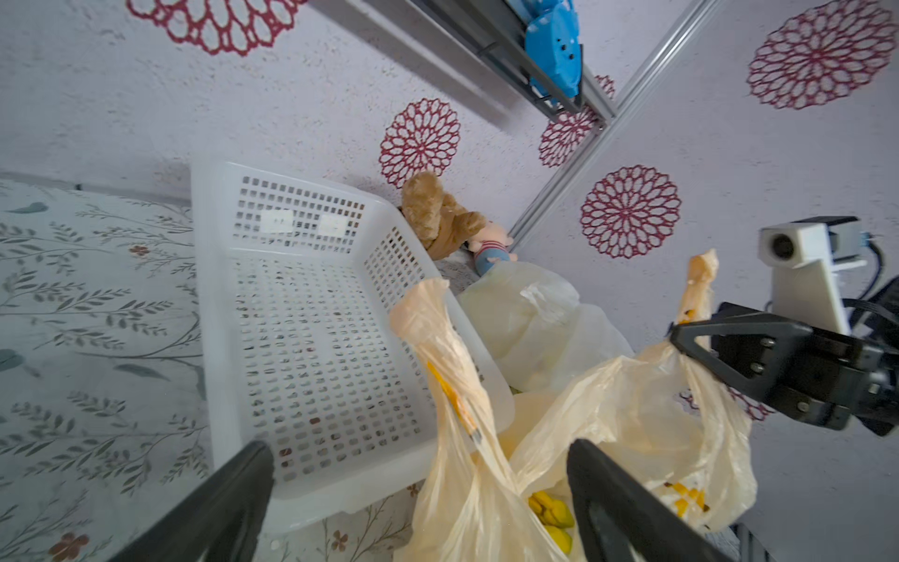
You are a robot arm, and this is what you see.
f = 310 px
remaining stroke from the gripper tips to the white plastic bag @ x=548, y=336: 31.0 centimetres
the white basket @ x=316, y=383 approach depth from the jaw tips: 18.8 centimetres
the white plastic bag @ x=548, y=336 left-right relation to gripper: Right
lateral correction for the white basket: Left
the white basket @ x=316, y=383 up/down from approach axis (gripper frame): 15.5 centimetres down
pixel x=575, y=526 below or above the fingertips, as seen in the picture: Below
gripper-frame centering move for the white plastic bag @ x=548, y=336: 17.6 centimetres right, 19.0 centimetres down
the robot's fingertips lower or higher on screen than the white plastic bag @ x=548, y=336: Lower
